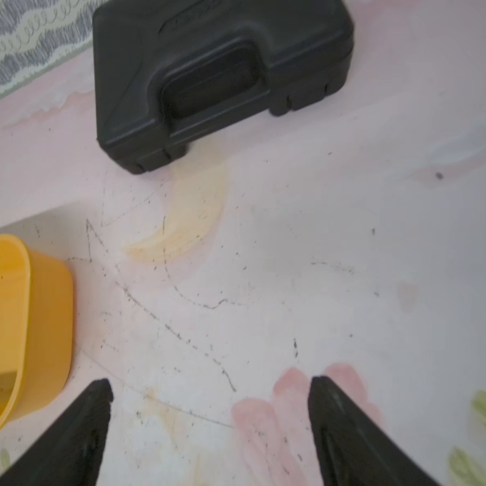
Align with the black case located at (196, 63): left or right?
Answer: Looks like left.
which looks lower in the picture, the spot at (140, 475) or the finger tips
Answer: The spot at (140, 475) is lower in the picture.
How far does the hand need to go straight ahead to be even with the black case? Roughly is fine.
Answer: That'd be 23 cm.
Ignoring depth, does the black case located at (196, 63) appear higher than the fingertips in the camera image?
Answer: Yes.
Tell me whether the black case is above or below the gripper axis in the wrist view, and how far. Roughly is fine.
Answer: It's 11 cm up.
